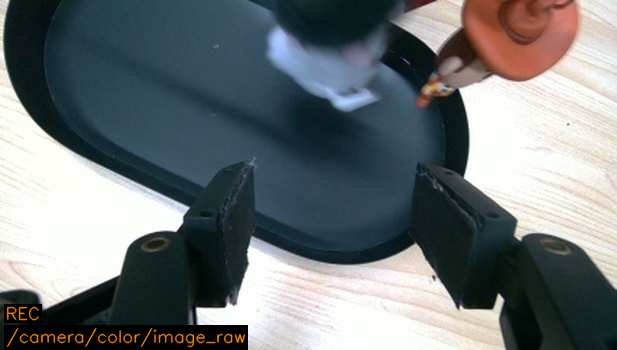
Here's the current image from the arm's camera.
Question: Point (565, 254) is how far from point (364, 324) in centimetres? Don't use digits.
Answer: Eighteen centimetres

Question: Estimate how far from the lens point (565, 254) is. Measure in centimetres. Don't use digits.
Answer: Six centimetres

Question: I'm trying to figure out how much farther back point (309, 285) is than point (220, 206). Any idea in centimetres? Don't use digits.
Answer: Fifteen centimetres

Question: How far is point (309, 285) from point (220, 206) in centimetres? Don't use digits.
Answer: Sixteen centimetres

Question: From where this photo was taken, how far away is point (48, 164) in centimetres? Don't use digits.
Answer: Twenty-two centimetres

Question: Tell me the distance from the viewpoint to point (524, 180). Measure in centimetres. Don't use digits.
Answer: Twenty-three centimetres

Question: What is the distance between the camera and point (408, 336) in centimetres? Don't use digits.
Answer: Twenty-two centimetres

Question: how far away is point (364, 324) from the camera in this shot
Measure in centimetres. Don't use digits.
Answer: Twenty-two centimetres

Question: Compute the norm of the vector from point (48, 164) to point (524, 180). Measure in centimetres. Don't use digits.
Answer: Thirty-four centimetres

